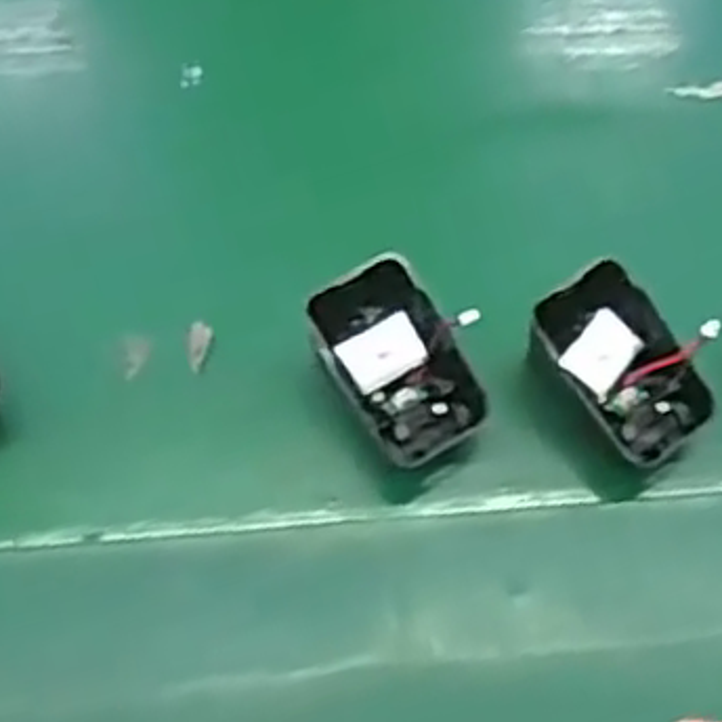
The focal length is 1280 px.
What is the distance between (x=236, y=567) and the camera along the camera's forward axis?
43.0 centimetres

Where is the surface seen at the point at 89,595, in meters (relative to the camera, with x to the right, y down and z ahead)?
(-0.087, 0.075, 0.426)

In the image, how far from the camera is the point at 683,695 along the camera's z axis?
414mm

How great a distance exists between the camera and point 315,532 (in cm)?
43.6

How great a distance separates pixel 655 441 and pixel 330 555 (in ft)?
0.402

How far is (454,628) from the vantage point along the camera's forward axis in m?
0.424

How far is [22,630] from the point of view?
1.368 feet

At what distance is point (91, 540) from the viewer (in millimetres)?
443

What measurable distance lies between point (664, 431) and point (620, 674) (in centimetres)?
8.8

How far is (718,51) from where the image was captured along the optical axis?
0.734 metres

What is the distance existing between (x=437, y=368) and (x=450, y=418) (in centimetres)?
1.9

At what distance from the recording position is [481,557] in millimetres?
433

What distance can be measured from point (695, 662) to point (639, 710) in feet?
0.079

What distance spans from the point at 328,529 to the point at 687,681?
126mm

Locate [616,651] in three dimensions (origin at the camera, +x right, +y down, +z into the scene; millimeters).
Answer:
(83, 94, 421)

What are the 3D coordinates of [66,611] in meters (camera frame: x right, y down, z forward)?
(-0.094, 0.079, 0.422)

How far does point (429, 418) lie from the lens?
45.8 cm

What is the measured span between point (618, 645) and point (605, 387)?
8.9cm
